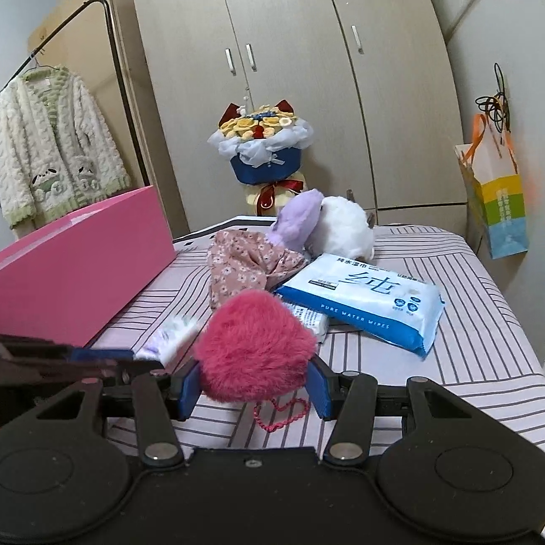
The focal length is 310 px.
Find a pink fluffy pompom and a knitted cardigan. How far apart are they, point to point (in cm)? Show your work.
Pink fluffy pompom: at (253, 351), depth ≈ 12.8 cm
Knitted cardigan: at (58, 157), depth ≈ 91.6 cm
Difference in the image plane ≈ 88.9 cm
Depth difference = 91.6 - 12.8 = 78.8 cm
Distance = √(difference in the image plane² + depth difference²) = √(88.9² + 78.8²) = 118.8 cm
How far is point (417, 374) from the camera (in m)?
0.174
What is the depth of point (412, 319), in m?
0.187
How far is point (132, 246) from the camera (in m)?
0.352
